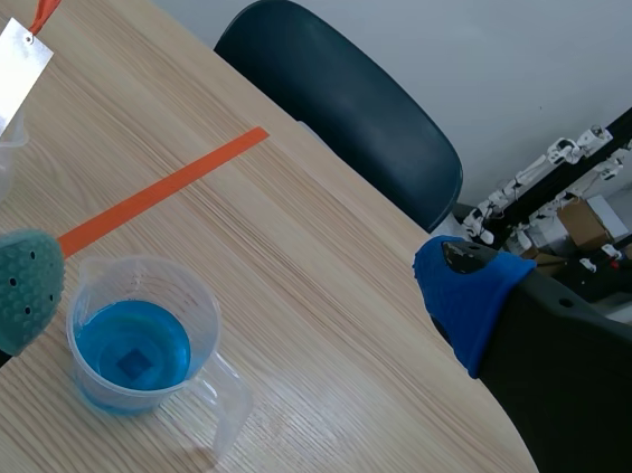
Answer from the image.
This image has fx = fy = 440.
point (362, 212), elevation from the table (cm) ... 0.0
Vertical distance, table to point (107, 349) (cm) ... 1.6
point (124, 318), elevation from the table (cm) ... 2.6
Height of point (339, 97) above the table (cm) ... 3.0
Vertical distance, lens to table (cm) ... 34.4
